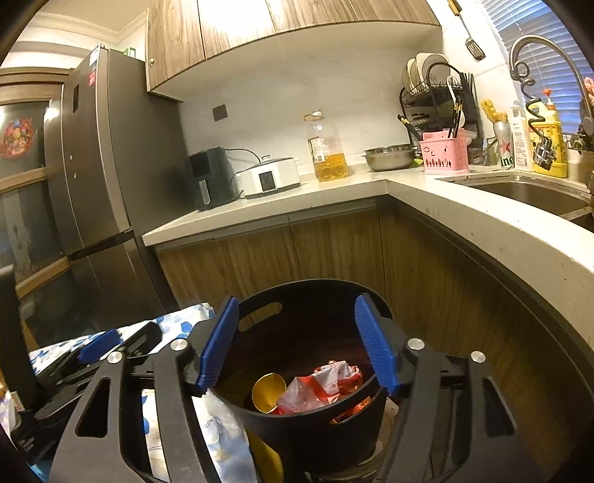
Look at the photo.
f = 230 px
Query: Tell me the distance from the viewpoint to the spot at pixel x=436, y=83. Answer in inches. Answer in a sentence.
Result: In this image, the depth of the spot at pixel x=436, y=83 is roughly 26.2 inches.
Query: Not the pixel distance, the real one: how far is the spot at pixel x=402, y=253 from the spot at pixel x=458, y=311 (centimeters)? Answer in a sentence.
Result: The distance of the spot at pixel x=402, y=253 from the spot at pixel x=458, y=311 is about 37.9 centimeters.
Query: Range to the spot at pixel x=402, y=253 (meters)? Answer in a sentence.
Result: In camera coordinates, the spot at pixel x=402, y=253 has a depth of 0.696 meters.
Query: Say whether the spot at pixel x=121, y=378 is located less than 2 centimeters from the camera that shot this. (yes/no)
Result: No
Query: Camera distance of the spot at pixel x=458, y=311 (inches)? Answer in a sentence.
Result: From the lens, the spot at pixel x=458, y=311 is about 13.1 inches away.
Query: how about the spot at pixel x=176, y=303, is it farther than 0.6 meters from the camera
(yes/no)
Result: Yes
